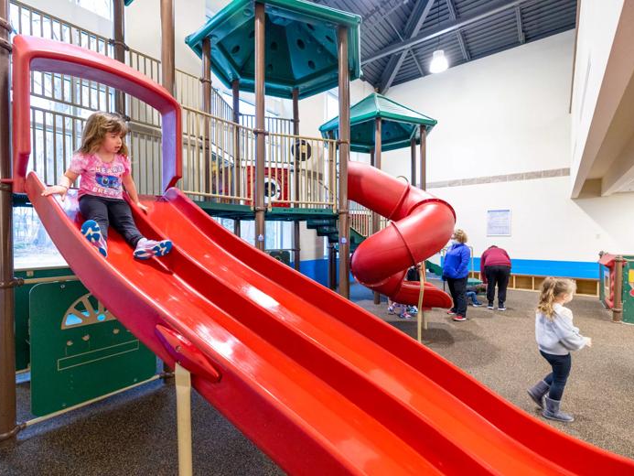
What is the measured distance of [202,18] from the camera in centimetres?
609

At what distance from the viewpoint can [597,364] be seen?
140 inches

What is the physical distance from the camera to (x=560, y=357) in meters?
2.39

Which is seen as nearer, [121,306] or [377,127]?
[121,306]

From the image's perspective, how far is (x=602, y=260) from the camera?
20.4 ft

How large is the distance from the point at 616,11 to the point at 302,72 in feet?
14.0

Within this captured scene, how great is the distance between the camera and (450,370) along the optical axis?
1.78 m

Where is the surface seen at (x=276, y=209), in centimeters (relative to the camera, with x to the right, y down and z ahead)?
(-50, -36, 384)

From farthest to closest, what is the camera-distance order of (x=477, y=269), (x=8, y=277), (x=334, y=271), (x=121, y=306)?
(x=477, y=269)
(x=334, y=271)
(x=8, y=277)
(x=121, y=306)

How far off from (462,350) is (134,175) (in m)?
4.50

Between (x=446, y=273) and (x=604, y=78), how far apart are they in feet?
11.2

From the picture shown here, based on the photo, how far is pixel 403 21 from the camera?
361 inches

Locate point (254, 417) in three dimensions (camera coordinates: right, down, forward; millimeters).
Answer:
(-243, 696, 1197)

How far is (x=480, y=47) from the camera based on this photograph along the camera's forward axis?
383 inches

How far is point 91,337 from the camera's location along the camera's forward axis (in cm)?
241

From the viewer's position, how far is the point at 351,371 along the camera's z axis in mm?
1491

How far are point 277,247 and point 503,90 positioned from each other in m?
8.26

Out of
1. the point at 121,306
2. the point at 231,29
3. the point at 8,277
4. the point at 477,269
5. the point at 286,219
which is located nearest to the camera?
the point at 121,306

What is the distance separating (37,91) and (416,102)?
10.5m

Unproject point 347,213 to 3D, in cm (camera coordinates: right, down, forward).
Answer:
(38, -31, 404)

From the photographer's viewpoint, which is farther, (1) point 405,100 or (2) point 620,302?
(1) point 405,100

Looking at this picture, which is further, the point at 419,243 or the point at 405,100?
the point at 405,100

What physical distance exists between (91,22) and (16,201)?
375 centimetres
